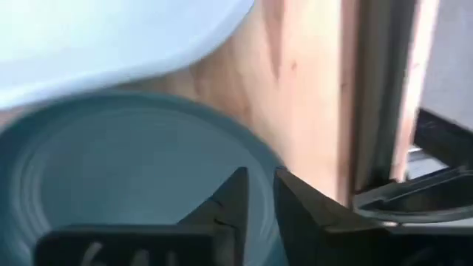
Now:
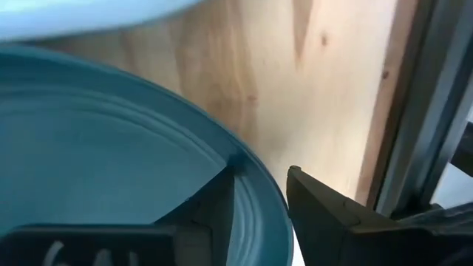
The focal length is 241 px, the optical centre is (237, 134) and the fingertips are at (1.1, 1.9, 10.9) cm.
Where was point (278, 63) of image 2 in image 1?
[263, 83]
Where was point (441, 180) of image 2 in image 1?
[394, 159]
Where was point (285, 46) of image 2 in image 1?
[266, 72]
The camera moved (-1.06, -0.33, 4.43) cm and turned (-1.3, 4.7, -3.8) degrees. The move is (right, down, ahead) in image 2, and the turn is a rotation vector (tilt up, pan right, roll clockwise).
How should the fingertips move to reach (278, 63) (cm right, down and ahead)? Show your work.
In image 1: (263, 83)
Lens distortion: small
Without the rotation = (263, 83) rotated by (1.3, -4.7, 3.8) degrees = (247, 79)
Parallax in x = 247 - 278 = -31 px
Pixels from centre = 247 - 237 = 10 px
Depth = (focal length · move right - pixels from centre · move ahead) / parallax = (241 · (-1.06) - 10 · 4.43) / (-31) = (-255.46 - 44.3) / (-31) = -299.76 / (-31) = 9.7 cm
Right of the camera = (x - centre x) · depth / focal length = (278 - 237) · 9.7 / 241 = 1.7 cm
Down from the camera = (y - centre y) · depth / focal length = (63 - 134) · 9.7 / 241 = -2.9 cm
Offset = (right, down, depth) - fingertips = (1.7, -2.9, 9.7) - (1.1, 1.9, 10.9) = (0.6, -4.8, -1.2) cm
If I closed now, would that point be between the fingertips? no
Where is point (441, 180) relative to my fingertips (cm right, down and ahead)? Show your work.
In image 1: (394, 159)
Lens distortion: small
Without the rotation = (394, 159) rotated by (1.3, -4.7, 3.8) degrees = (365, 162)
Parallax in x = 365 - 441 = -76 px
Pixels from centre = 365 - 237 = 128 px
Depth = (focal length · move right - pixels from centre · move ahead) / parallax = (241 · (-1.06) - 128 · 4.43) / (-76) = (-255.46 - 567.04) / (-76) = -822.5 / (-76) = 10.8 cm
Right of the camera ≈ 9.3 cm
Down from the camera ≈ 2.1 cm
Offset = (right, down, depth) - fingertips = (9.3, 2.1, 10.8) - (1.1, 1.9, 10.9) = (8.2, 0.2, -0.1) cm
If I closed now, would that point be between the fingertips? no
